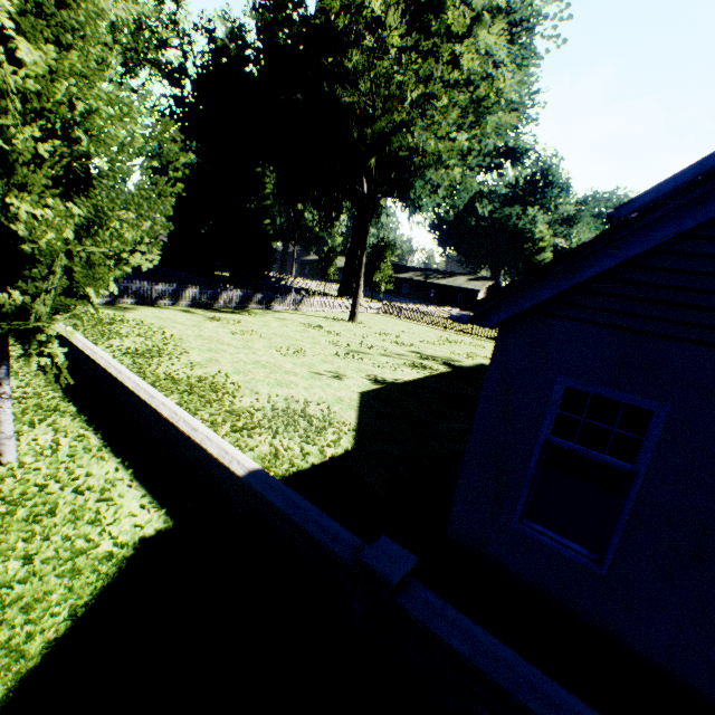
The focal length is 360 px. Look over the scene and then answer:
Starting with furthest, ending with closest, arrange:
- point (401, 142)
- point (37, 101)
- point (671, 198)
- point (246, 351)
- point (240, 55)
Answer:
point (240, 55) > point (401, 142) > point (246, 351) > point (37, 101) > point (671, 198)

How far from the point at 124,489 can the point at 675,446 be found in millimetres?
6893

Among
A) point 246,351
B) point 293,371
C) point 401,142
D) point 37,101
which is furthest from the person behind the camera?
point 401,142

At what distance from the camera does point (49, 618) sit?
3.34m

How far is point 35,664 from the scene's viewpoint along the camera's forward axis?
9.77 ft

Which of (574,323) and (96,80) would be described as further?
(96,80)

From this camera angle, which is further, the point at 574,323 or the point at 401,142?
the point at 401,142

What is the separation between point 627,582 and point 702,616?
605mm

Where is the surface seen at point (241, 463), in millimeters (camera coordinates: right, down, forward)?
(-1596, 1457, 4934)

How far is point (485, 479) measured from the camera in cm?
482

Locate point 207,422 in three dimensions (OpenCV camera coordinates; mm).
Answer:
(-3233, 1406, 7691)

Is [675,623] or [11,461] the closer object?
[675,623]

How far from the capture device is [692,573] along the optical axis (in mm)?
3584

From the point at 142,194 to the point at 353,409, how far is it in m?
6.86

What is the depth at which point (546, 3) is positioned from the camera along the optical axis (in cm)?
3073

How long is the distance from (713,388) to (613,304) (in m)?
1.15

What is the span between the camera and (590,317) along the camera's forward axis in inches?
156

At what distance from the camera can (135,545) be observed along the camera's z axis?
427 cm

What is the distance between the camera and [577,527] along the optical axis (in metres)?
6.23

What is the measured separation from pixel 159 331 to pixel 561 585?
50.4 ft

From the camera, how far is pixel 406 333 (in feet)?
87.4

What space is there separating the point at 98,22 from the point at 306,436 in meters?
6.98

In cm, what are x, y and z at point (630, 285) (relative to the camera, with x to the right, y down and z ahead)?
(284, -75, 372)
